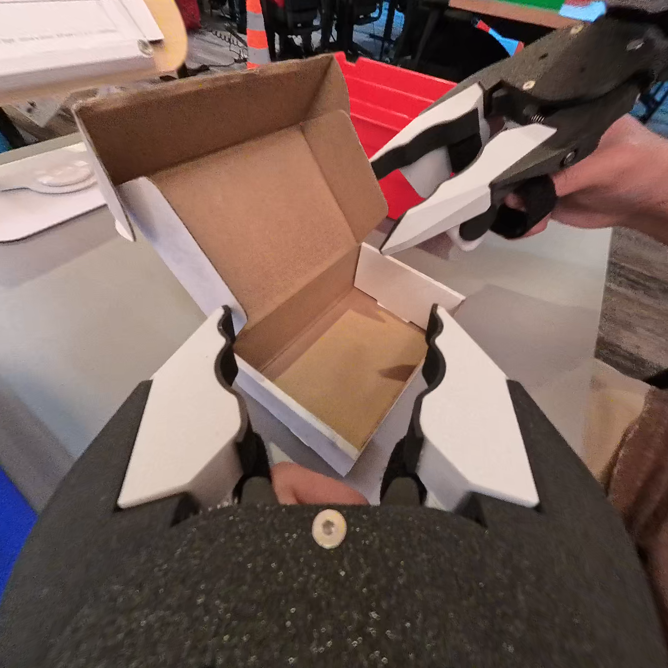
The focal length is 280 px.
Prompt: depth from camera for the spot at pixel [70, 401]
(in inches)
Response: Somewhere near 8.1 in.

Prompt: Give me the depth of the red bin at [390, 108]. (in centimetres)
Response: I'd say 45.5 cm.

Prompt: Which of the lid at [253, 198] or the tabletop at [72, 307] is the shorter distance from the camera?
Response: The lid is closer to the camera.

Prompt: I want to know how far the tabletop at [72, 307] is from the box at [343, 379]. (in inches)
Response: 10.0 in or so.

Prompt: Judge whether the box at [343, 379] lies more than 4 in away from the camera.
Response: yes

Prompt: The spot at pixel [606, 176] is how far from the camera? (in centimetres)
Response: 17.3 cm, roughly.

